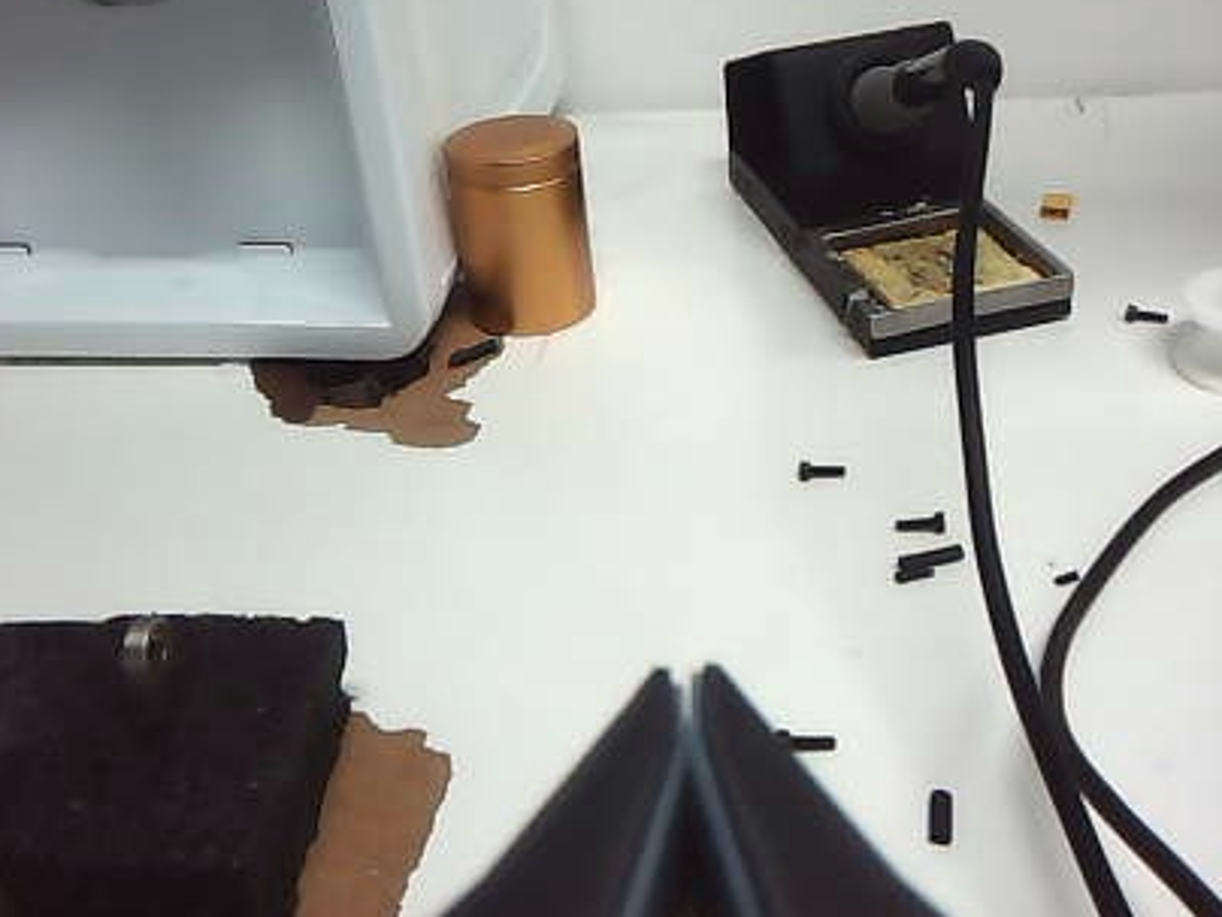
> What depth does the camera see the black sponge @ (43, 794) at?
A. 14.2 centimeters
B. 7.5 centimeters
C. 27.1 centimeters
C
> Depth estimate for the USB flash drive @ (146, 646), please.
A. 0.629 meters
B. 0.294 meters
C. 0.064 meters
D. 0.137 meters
B
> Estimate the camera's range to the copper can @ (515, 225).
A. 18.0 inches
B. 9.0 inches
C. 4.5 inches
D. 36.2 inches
A
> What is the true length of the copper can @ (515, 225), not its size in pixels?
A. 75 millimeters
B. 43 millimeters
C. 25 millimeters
A
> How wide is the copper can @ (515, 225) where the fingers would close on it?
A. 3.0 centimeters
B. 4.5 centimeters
B
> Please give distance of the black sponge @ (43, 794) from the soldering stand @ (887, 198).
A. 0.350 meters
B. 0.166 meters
A
